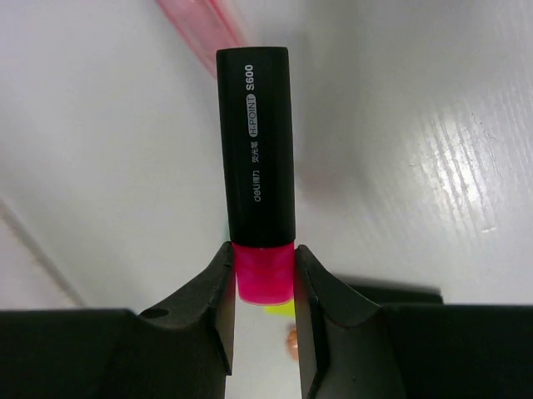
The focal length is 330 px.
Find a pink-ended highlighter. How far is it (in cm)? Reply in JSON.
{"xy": [254, 85], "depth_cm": 10.6}
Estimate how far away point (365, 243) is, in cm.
18.3
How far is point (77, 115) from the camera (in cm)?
20.6
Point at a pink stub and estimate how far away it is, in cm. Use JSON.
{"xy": [265, 269], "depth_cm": 13.3}
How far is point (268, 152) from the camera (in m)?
0.115
